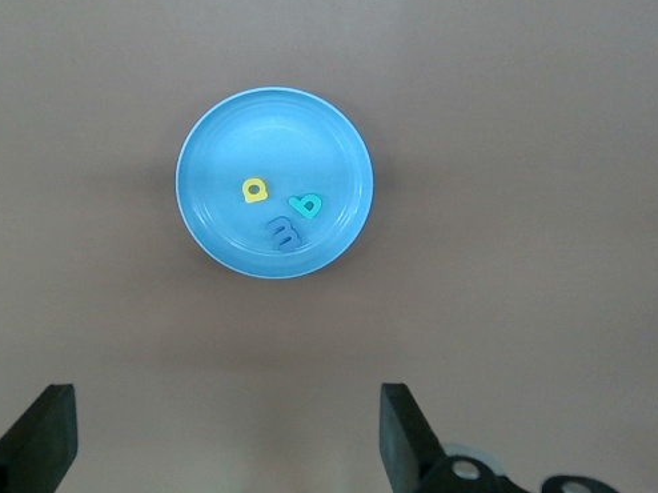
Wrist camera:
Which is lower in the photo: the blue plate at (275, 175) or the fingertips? the fingertips
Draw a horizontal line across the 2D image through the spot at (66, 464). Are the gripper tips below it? no
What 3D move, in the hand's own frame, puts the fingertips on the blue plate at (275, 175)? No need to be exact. 2 centimeters right, 6 centimeters up, 38 centimeters forward
